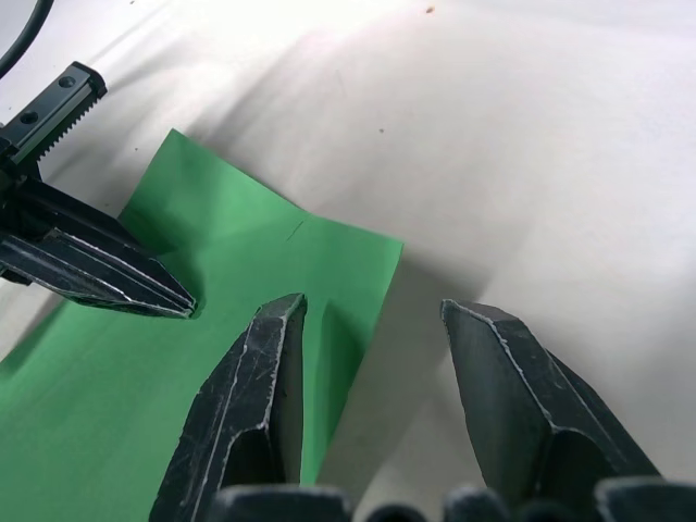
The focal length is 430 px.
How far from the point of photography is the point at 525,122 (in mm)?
149

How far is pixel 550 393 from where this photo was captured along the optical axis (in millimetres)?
64

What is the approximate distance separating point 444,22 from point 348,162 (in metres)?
0.084

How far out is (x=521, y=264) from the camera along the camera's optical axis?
0.127m

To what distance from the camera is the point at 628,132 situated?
0.135 meters

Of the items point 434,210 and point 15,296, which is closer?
point 434,210

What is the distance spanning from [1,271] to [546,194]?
0.602 ft

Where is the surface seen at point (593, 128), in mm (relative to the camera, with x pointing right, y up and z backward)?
(81, 43, -140)

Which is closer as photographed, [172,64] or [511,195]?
[511,195]

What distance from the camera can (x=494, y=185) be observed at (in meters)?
0.142

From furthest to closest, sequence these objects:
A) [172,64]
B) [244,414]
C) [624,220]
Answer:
[172,64] > [624,220] > [244,414]

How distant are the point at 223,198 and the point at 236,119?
0.186ft

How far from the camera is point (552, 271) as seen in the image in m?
0.124

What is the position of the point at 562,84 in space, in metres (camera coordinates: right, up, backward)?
(0.077, 0.063, -0.152)

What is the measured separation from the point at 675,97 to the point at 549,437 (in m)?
0.132

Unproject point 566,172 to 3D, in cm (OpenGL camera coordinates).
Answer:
(7.0, 2.8, -13.6)

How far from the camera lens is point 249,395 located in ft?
0.209

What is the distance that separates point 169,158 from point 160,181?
0.013 m

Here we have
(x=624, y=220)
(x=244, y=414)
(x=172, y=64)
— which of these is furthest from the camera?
(x=172, y=64)

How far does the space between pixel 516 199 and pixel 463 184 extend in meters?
0.018

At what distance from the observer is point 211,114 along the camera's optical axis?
8.47 inches

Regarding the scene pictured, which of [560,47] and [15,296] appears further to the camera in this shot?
[15,296]

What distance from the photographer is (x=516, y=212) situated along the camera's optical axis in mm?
135
